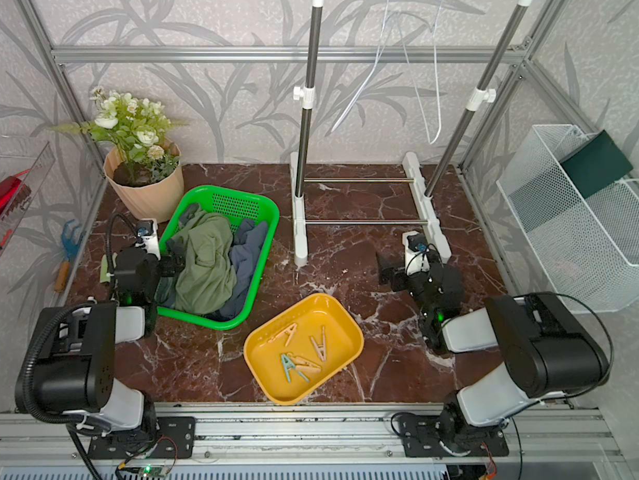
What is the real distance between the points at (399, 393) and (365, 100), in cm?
75.1
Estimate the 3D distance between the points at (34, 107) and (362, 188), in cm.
91.6
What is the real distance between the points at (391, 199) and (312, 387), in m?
0.617
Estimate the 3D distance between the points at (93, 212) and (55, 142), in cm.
23.8
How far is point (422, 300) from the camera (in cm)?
78.8
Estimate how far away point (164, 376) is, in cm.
83.1
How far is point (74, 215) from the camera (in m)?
1.122
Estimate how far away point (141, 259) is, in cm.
72.6
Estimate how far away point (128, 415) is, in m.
0.608
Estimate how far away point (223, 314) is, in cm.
89.8
